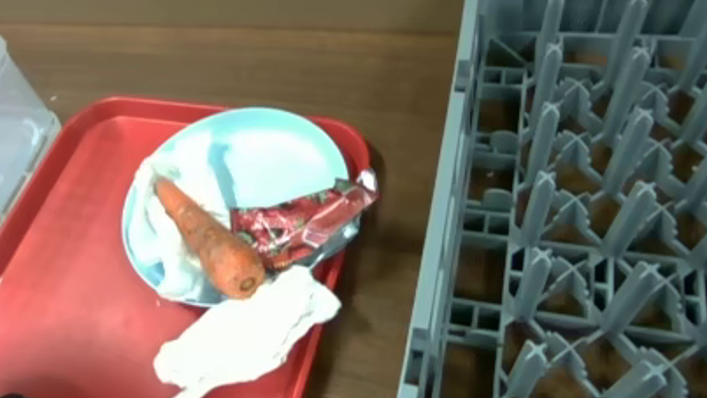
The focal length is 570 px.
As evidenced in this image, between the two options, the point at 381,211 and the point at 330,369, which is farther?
the point at 381,211

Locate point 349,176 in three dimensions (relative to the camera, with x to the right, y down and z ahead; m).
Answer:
(-0.004, -0.018, 0.453)

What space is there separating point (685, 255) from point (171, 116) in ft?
1.38

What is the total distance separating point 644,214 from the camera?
0.34 metres

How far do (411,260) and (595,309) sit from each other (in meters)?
0.12

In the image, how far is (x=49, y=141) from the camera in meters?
0.52

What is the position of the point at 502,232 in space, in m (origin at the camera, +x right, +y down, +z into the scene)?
(0.104, 0.024, 0.412)

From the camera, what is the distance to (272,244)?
39.6 centimetres

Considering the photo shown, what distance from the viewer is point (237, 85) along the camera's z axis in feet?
1.76

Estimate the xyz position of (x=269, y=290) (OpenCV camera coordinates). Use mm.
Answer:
(-58, 62, 382)

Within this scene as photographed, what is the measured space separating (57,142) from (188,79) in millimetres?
137

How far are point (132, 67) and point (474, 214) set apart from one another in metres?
0.38

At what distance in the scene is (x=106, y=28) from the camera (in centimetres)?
61.5

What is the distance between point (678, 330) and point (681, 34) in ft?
0.80

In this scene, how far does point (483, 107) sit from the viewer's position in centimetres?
47.5

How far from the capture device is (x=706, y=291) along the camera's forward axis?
37.1cm

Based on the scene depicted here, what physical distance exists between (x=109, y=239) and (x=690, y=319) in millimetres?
423

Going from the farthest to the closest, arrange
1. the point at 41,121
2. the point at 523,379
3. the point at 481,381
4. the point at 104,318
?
the point at 41,121, the point at 104,318, the point at 481,381, the point at 523,379

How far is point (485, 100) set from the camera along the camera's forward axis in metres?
0.48

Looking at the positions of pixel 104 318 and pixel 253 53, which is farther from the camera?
pixel 253 53

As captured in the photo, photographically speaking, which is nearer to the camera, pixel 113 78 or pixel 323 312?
pixel 323 312

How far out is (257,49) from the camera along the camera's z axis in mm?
561

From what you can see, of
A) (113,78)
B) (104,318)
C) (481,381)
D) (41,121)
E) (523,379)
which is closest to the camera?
(523,379)
